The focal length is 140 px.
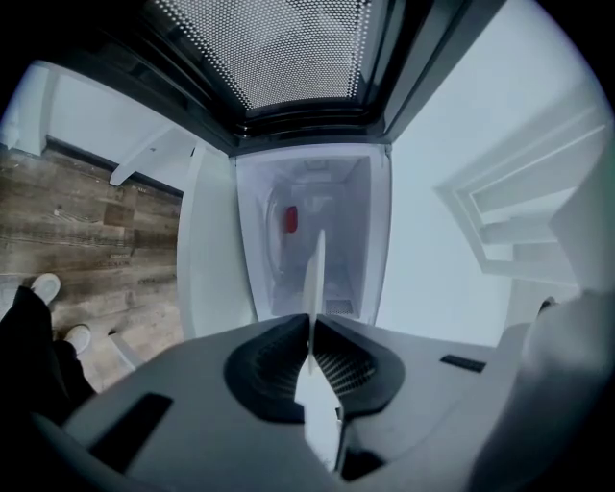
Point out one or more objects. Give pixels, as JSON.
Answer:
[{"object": "open door", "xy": [288, 58]}, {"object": "plate", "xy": [314, 269]}]

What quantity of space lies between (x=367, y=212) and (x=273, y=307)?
0.774 ft

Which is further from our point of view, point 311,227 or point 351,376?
point 311,227

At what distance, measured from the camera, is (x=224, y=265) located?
0.194 m

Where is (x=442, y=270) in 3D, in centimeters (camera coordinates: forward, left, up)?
(58.3, -68.4, -13.6)

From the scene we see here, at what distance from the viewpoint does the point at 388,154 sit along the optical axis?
6.64 inches

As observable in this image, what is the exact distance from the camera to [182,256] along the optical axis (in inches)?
5.31

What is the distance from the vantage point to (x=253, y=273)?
9.24 inches

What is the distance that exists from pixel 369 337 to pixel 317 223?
0.385m

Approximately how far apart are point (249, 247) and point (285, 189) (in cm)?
20.8

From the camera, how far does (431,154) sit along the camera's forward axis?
1.369 feet

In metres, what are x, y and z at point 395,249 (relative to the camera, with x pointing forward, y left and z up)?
(0.562, -0.366, -0.022)

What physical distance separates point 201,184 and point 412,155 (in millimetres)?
694

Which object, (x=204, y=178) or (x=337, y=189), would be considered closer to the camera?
(x=204, y=178)

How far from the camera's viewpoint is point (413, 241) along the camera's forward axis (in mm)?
569

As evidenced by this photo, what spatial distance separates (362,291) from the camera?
8.96 inches

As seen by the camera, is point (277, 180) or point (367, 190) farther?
point (277, 180)

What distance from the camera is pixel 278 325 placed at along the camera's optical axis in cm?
8.2
